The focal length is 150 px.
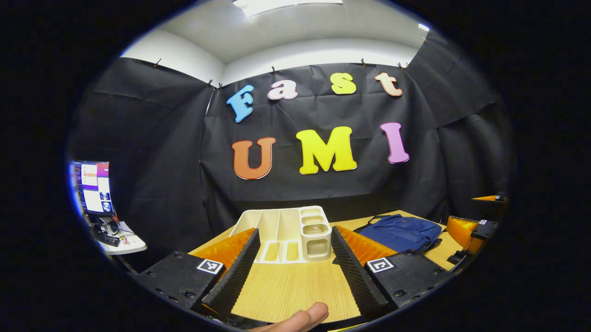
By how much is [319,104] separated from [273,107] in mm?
324

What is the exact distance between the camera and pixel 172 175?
2.206ft

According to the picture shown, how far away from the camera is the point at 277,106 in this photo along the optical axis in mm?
942

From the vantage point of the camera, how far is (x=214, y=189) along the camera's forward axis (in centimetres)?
90.9

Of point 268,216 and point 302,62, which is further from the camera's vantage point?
point 302,62

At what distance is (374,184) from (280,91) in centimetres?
97.0

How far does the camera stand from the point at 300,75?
0.934 m

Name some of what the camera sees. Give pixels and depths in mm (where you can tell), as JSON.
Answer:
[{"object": "blue schoolbag", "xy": [400, 232], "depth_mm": 392}, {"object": "white bookshelf", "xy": [288, 232], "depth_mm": 594}, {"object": "wooden table", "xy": [286, 291]}]

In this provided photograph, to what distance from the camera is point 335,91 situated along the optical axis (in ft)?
2.824

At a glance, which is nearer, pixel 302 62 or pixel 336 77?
pixel 336 77

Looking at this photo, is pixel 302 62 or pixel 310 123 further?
pixel 302 62

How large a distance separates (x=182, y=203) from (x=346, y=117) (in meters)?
1.225

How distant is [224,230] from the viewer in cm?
86.6

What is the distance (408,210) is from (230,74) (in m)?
2.017

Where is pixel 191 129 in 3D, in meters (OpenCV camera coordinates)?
(-0.748, -0.321, 0.833)

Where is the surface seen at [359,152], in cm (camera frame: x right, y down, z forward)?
(37.9, -10.4, 80.0)

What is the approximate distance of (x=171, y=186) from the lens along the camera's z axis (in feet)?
2.137

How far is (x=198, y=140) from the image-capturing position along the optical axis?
89.6 centimetres
